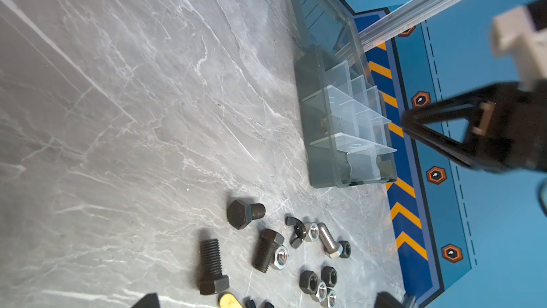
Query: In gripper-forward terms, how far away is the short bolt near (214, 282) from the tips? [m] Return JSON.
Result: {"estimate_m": 0.060}
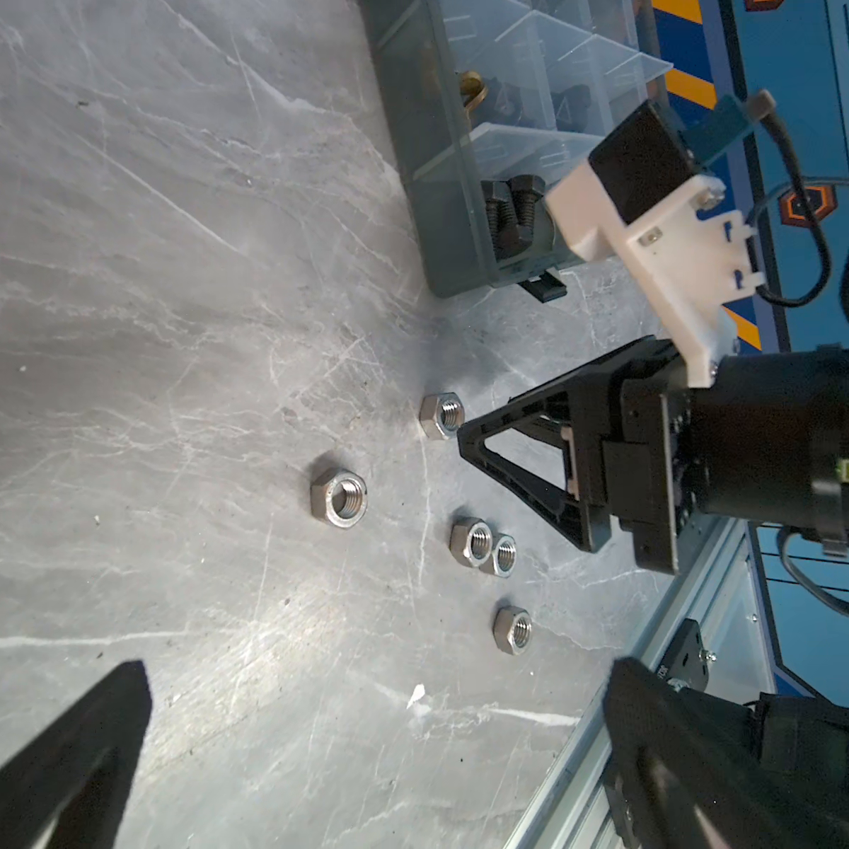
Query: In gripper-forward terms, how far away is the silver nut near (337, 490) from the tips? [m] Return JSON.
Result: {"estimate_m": 0.122}
